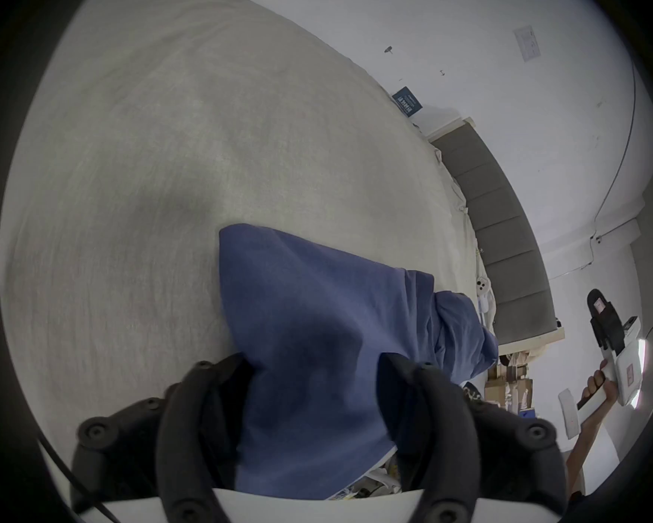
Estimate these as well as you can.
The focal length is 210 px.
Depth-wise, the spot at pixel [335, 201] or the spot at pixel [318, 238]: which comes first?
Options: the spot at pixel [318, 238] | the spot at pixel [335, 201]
the spot at pixel [318, 238]
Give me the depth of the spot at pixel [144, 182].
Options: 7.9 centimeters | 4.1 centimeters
7.9 centimeters
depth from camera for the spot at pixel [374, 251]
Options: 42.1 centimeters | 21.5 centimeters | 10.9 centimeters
21.5 centimeters
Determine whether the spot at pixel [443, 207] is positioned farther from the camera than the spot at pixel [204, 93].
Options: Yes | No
Yes
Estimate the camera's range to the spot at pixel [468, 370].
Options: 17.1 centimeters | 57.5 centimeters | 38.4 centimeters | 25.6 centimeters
25.6 centimeters
